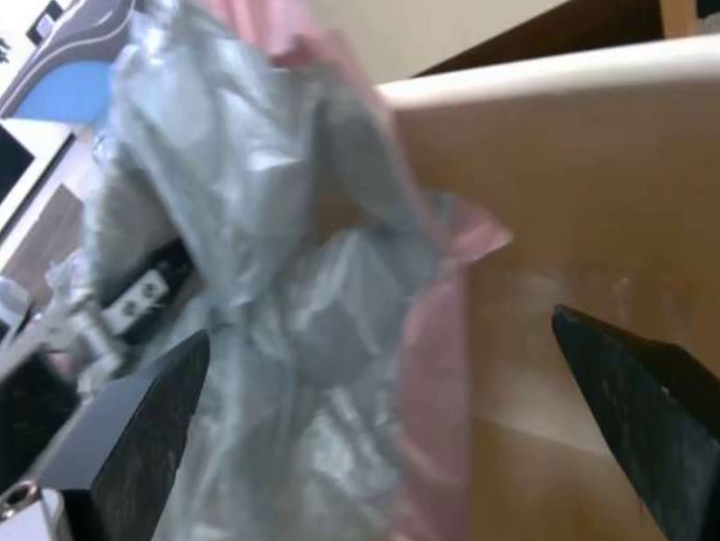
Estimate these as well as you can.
Q1. checking depth order, point <641, 26> or point <98, 486> nearer the camera?
A1. point <98, 486>

Q2. Find the distance between point <33, 426> and the camera. (in cm) Roughly is fine. Leave out the unit.
A2. 17

Q3. Let me know the depth of point <123, 299>. (in cm) Roughly is fine. Leave out the unit.
A3. 19

Q4. How far is point <171, 297> from where the picture was taken in cm? Roughly is fine. Leave out the unit.
A4. 19

Q5. what depth is point <39, 537> at
(in cm) Roughly is fine. Leave out the unit.
A5. 6

Q6. What distance is point <160, 126> from the camera at in cm? Roughly is fine. Leave out the unit.
A6. 15

